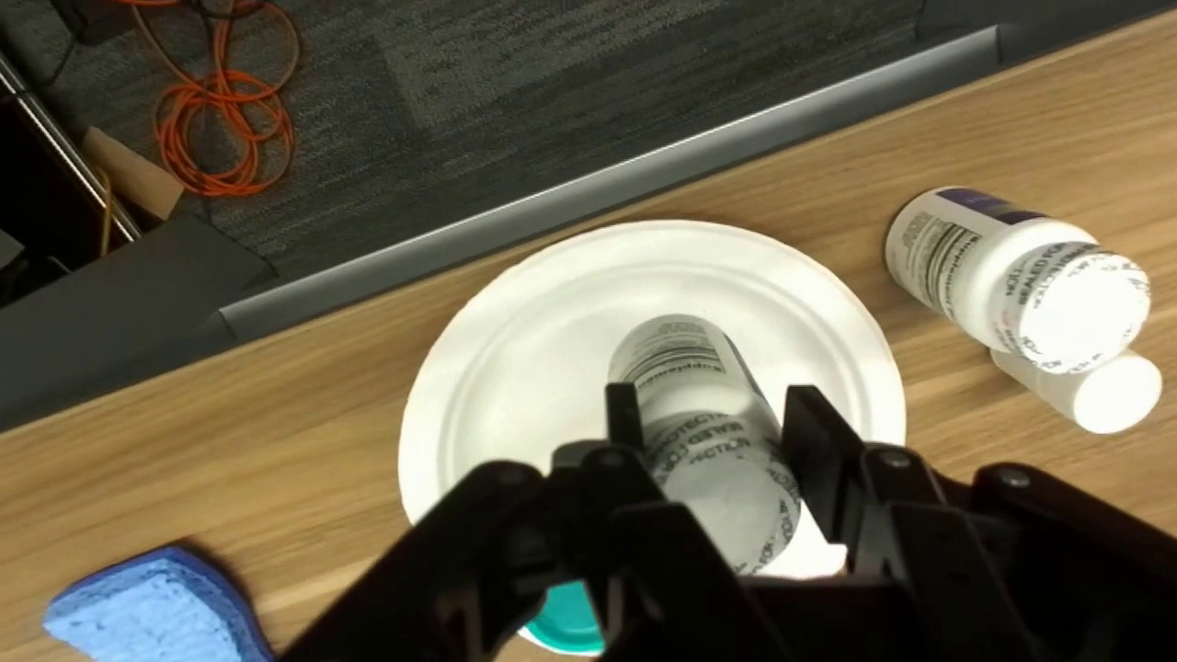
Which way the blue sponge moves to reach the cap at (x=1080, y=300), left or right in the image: right.
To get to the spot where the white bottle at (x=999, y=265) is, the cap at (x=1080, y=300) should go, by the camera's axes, 0.016 metres left, 0.012 metres up and 0.014 metres forward.
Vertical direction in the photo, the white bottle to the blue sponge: down.
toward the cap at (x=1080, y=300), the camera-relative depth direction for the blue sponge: closer
